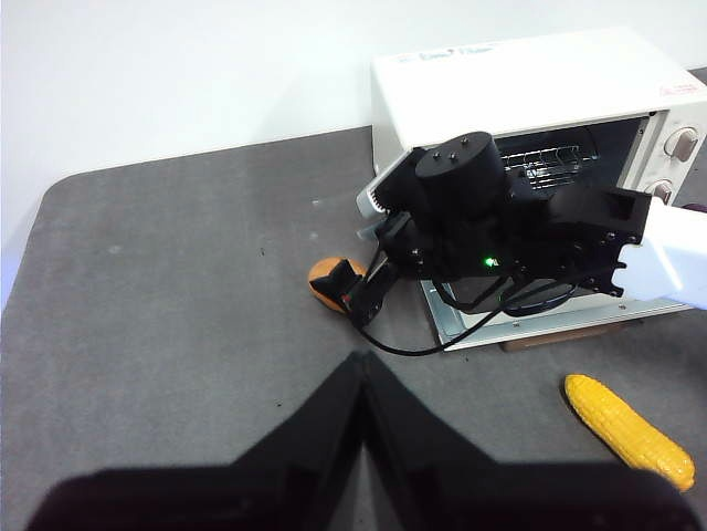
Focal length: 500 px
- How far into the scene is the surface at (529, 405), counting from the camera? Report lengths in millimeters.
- Around 533 mm.
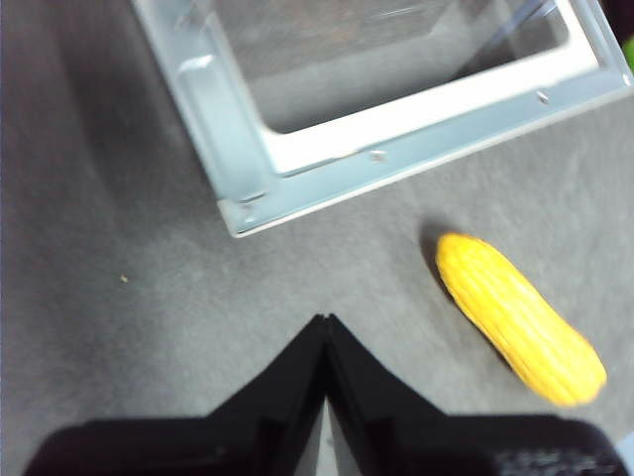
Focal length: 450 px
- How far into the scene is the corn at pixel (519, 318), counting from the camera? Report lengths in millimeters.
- Around 264 mm.
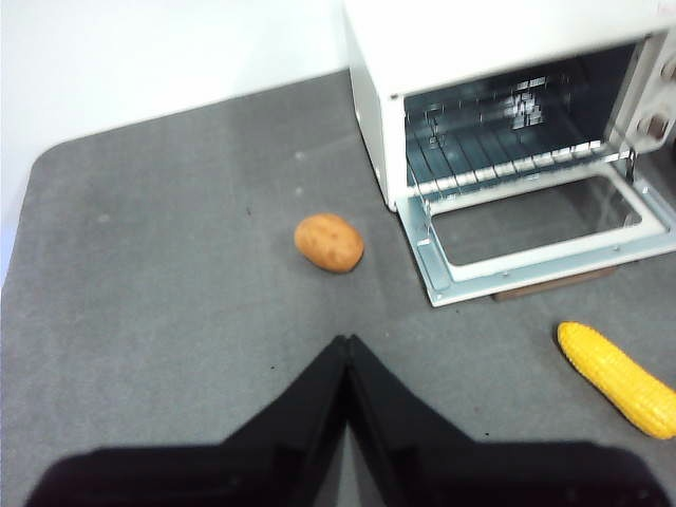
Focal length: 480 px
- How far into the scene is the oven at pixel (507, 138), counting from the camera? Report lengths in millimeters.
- Around 649 mm.
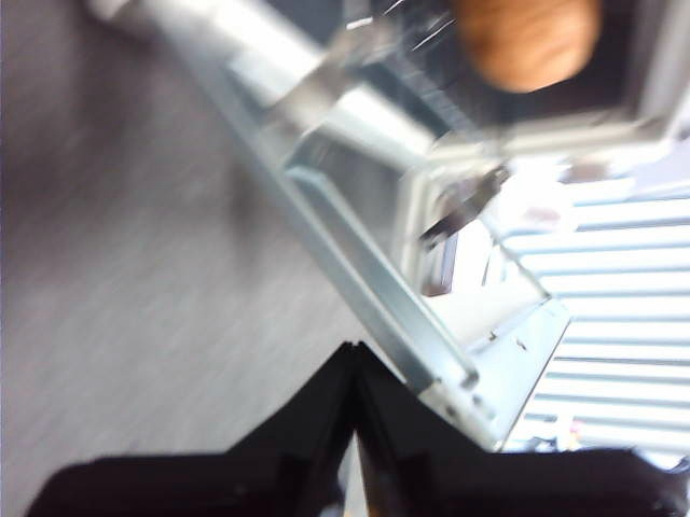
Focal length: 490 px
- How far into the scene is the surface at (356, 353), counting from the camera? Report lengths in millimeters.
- Around 120 mm.
